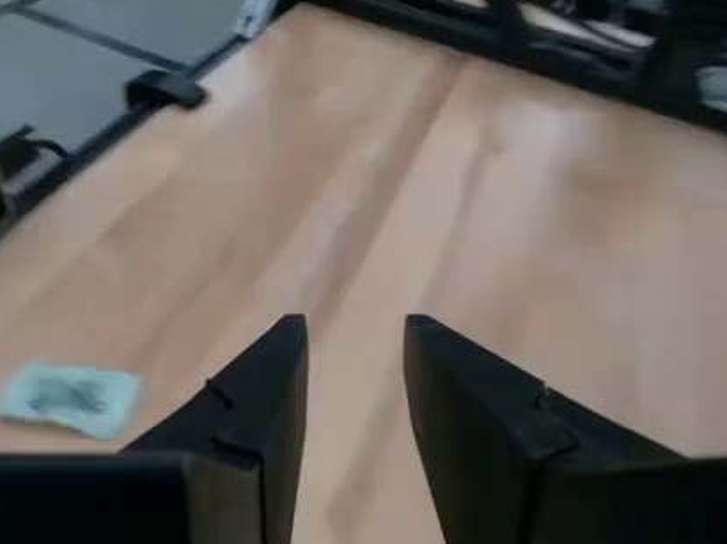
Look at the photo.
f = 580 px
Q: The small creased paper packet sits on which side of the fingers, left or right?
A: left
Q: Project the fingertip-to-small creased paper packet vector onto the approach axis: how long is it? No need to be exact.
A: 11 centimetres
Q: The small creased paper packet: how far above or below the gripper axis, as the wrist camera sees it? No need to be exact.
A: down: 10 centimetres
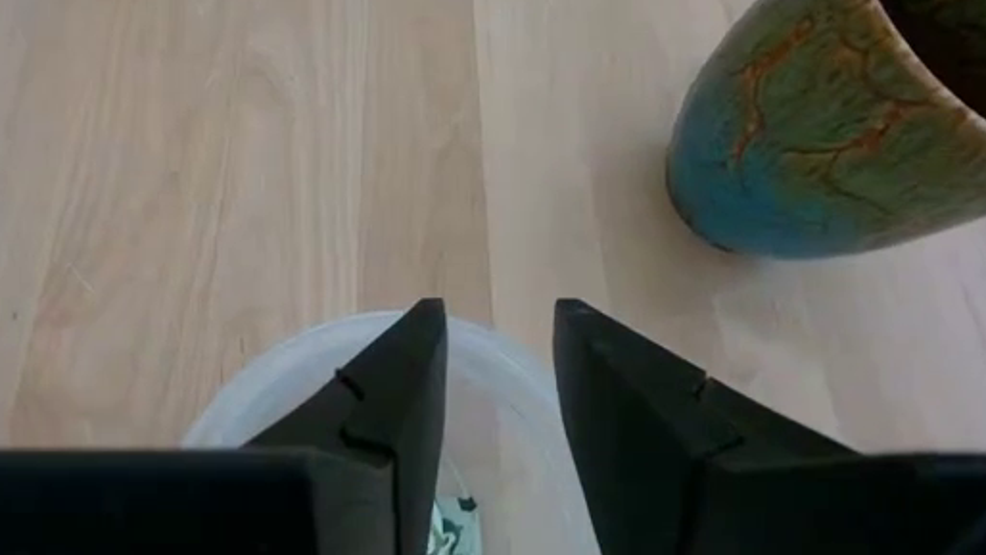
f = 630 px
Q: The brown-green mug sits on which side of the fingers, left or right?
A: right
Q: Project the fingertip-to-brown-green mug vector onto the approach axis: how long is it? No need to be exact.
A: 7 centimetres
